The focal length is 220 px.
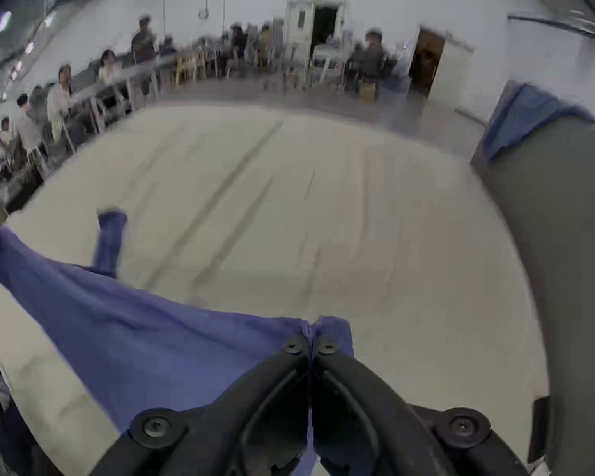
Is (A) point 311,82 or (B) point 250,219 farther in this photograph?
(A) point 311,82

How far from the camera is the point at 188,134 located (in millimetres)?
747

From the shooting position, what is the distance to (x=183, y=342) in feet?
0.81

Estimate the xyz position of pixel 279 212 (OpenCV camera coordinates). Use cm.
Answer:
(-4.1, -5.7, 49.7)

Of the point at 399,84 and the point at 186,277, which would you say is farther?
the point at 399,84

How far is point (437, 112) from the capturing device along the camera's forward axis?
3992 millimetres

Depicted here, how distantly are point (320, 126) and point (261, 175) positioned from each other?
447mm

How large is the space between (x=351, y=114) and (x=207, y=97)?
2.21 meters

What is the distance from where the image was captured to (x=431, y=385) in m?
0.27

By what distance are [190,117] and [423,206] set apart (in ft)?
3.43

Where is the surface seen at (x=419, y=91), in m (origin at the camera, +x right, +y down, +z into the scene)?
(3.404, -4.241, 4.790)

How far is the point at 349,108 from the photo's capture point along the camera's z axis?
2.81 m

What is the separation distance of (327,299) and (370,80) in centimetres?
397.3

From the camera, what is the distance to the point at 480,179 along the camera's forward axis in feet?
2.40

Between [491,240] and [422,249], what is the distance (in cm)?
30.4

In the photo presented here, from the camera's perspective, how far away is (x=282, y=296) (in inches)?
14.63

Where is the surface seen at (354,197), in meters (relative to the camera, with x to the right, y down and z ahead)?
(0.146, -0.105, 0.554)

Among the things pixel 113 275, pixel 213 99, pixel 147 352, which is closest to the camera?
pixel 147 352

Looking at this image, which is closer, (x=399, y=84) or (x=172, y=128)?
(x=172, y=128)

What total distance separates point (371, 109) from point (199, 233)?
3511mm

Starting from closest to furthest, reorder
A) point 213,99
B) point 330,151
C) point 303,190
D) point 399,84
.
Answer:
1. point 303,190
2. point 330,151
3. point 213,99
4. point 399,84

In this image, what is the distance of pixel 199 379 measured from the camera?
8.85 inches

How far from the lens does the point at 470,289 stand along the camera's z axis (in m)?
0.40
